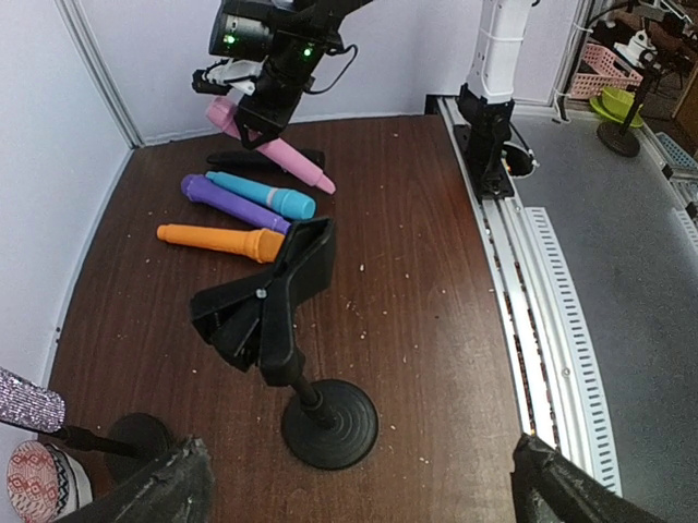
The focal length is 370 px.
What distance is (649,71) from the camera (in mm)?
486

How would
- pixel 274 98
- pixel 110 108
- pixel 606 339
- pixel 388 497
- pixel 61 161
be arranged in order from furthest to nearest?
pixel 110 108, pixel 61 161, pixel 606 339, pixel 274 98, pixel 388 497

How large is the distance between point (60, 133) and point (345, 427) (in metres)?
0.720

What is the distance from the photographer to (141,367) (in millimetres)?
450

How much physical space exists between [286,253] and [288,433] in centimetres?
31.0

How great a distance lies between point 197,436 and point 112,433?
128 mm

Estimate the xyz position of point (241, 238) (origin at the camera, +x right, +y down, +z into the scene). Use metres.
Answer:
(-0.169, -0.050, 0.509)

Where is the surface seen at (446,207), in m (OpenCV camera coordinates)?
(0.140, -0.104, 0.571)

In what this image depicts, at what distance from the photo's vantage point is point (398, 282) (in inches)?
19.83

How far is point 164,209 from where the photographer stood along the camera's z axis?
1.993 feet

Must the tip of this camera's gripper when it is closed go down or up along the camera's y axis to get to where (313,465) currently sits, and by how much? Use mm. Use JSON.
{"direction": "down", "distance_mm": 165}

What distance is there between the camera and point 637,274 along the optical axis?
1.585ft

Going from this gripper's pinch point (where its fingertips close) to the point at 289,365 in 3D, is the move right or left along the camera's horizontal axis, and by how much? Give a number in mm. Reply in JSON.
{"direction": "left", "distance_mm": 27}

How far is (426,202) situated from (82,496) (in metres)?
0.672

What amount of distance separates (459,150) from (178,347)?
580 mm

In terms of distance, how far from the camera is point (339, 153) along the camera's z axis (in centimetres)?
65.5

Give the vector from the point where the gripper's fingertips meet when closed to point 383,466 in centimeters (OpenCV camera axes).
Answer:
(2.7, 16.7, 28.4)

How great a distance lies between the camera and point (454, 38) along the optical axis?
2.030ft

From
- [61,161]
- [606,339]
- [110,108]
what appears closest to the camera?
[606,339]

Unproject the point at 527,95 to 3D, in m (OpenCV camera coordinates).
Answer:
(0.383, -0.404, 0.712)

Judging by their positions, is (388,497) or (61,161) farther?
(61,161)

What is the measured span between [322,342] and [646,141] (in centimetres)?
86.8

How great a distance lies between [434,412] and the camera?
1.338 feet

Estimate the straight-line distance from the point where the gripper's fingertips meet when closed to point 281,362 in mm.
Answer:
49

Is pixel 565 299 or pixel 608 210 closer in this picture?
pixel 565 299

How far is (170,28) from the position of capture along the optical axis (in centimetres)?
55.6
